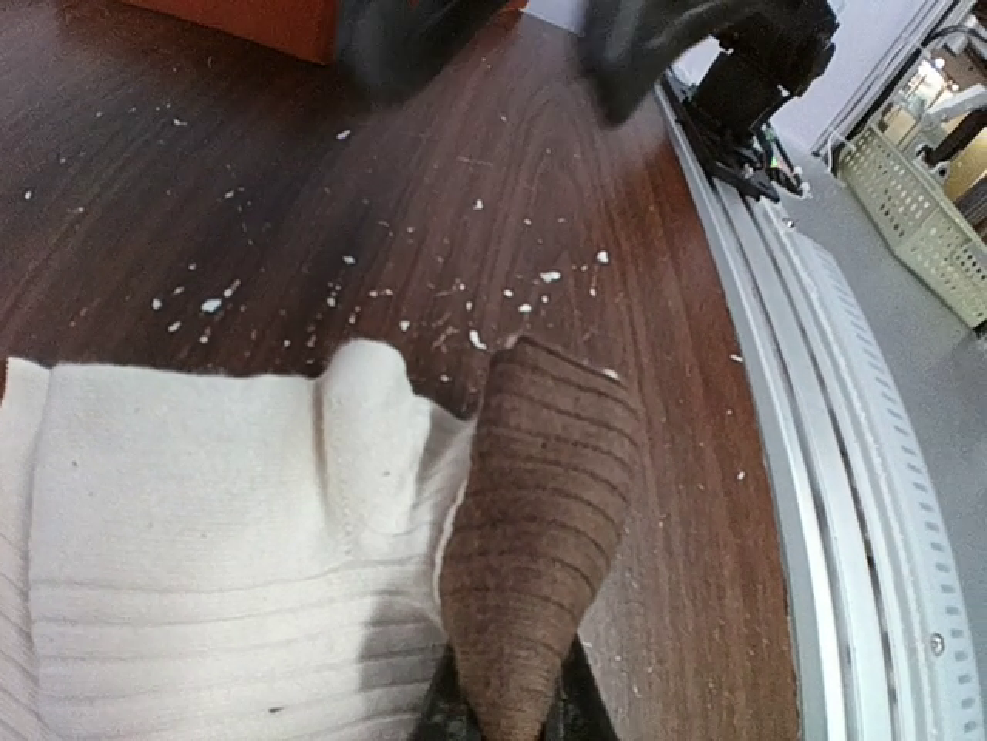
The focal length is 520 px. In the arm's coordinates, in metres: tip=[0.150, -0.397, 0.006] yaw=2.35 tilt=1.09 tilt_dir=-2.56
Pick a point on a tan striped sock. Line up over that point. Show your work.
Tan striped sock: pixel (557, 448)
Where the gripper would land: (512, 650)
Error right in the image: about -0.001 m
Error up in the image: about 0.033 m
Image right, in the arm's axes = (cos(yaw), sin(yaw)) = (cos(2.35), sin(2.35)) = (-0.703, 0.711)
Image up, in the arm's axes = (-sin(yaw), cos(yaw)) = (-0.711, -0.703)
Move = error right * image right + error up * image up = -0.001 * (-0.703, 0.711) + 0.033 * (-0.711, -0.703) = (-0.023, -0.024) m
Target = tip + move = (0.150, -0.397) + (-0.023, -0.024) = (0.127, -0.421) m
Distance to move = sqrt((-0.023)^2 + (-0.024)^2) = 0.033 m
Lined up before the move (within 0.02 m)? 0.033 >= 0.02, so no
